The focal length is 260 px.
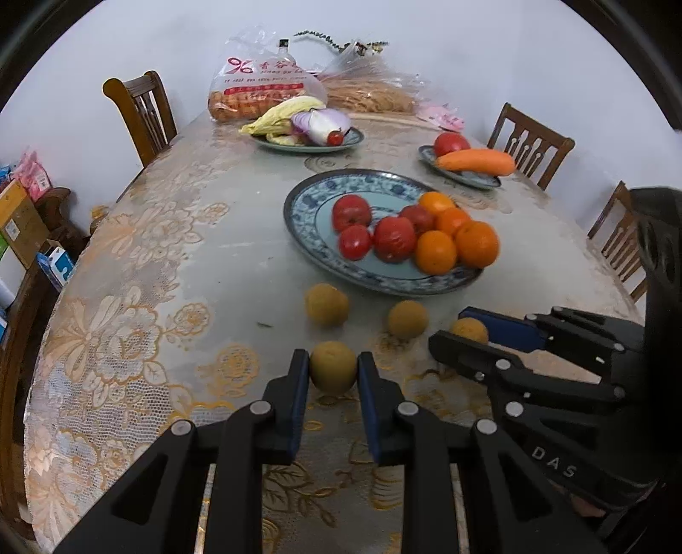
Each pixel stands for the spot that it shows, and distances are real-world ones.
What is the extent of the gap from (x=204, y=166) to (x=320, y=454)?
13.64 inches

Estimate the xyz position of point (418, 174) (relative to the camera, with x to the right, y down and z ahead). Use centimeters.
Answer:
(12.5, -16.4, 32.4)

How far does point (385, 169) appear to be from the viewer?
31.9 cm

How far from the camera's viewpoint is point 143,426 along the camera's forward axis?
101 millimetres

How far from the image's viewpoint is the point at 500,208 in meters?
0.301

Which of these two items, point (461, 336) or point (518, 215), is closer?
point (461, 336)

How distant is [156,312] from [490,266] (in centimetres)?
27.8

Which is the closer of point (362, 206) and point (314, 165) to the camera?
point (362, 206)

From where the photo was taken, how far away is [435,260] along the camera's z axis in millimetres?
165

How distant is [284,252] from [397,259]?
84 millimetres

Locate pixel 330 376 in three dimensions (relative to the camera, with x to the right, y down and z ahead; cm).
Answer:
(0.0, 3.6, 10.6)

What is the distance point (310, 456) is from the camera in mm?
107

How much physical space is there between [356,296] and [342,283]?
0.046 ft

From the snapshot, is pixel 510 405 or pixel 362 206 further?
pixel 362 206

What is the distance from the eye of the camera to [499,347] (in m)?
0.148

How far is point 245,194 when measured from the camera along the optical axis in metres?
0.246

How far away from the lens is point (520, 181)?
421mm
